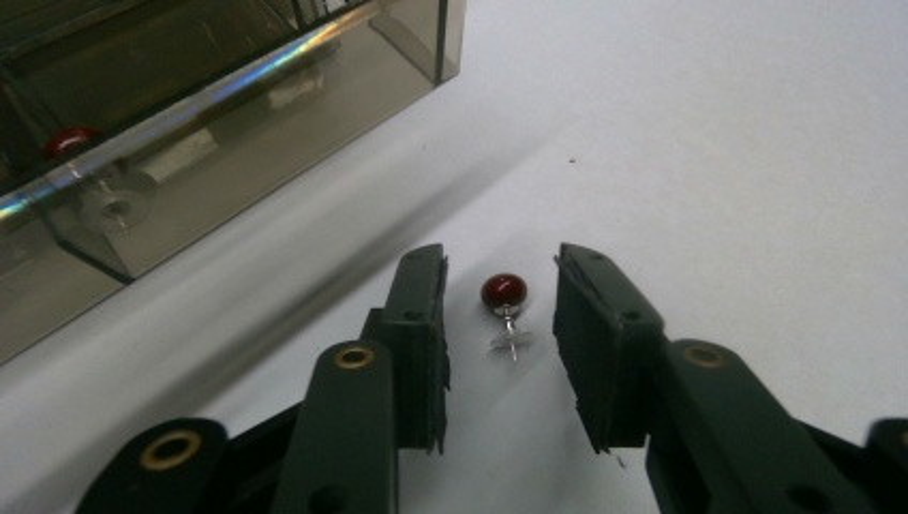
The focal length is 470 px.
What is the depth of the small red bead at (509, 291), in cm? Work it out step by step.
Real size: about 1.0 cm
Edge pixels: (482, 291), (525, 291)
Size in pixels = 525 - 482 = 43 px
Depth = focal length * real size / size in pixels = 470 * 1.0 / 43 = 10.9 cm
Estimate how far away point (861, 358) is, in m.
0.12
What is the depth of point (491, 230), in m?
0.13
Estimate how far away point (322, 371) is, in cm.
6.5
